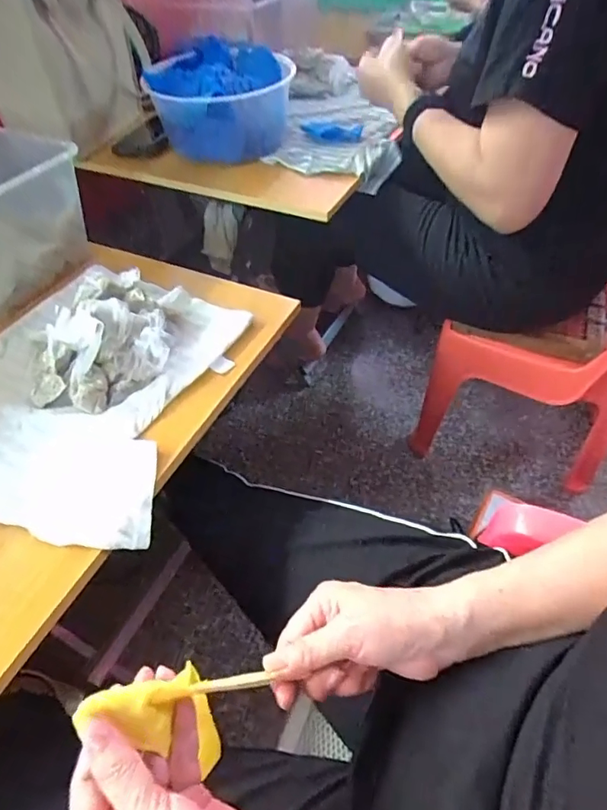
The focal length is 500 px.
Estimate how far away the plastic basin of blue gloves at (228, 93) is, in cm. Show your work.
Opposite edges: (141, 78), (293, 78)
True span ≈ 24.4 cm
Span in the image = 293 - 141 = 152 px
Distance from the camera = focal length · true span / span in the image = 500 · 24.4 / 152 = 80.3 cm
